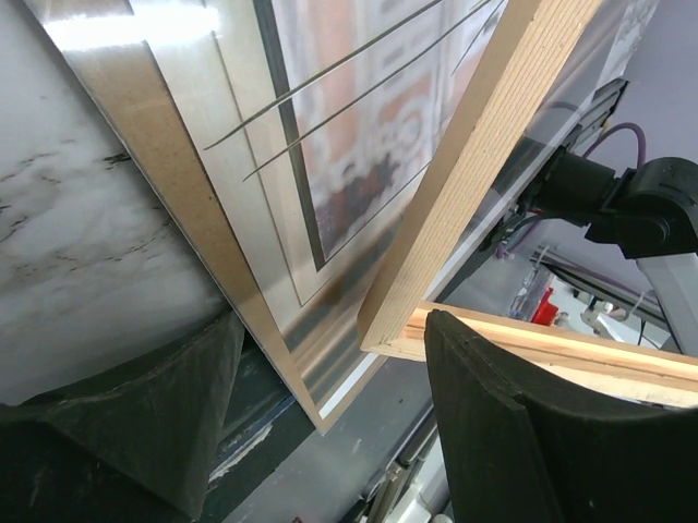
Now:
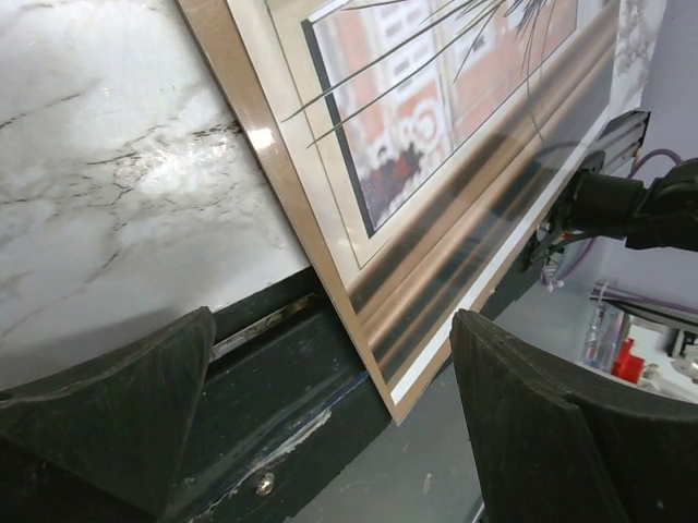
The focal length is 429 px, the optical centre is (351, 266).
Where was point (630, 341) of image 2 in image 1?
[550, 290]
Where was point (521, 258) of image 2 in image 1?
[484, 241]
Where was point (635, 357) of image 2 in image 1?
[551, 305]
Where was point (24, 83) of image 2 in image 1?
out of view
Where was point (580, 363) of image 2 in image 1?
[507, 315]
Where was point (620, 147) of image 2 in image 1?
[593, 117]
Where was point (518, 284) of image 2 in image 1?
[474, 263]
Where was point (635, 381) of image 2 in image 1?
[547, 325]
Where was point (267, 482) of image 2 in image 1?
hidden
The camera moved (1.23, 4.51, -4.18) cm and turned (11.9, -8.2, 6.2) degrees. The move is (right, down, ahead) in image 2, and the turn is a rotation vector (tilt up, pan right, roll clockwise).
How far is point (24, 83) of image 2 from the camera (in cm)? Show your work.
In image 1: out of view, so can't triangulate
Depth ≈ 10.0 cm
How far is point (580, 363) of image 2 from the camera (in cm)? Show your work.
In image 1: (507, 315)
Lens distortion: small
With the camera's turn undone = (507, 315) rotated by (-11.9, 8.2, -6.2) degrees = (600, 392)
Parallax in y = 392 − 363 = 29 px
Pixels from centre = 392 − 266 = 126 px
Depth = (focal length × move down − pixels from centre × move ahead) ÷ parallax = (429 × 4.51 − 126 × (-4.18)) ÷ 29 = (1934.79 − (-526.68)) ÷ 29 = 2461.47 ÷ 29 = 84.9 cm
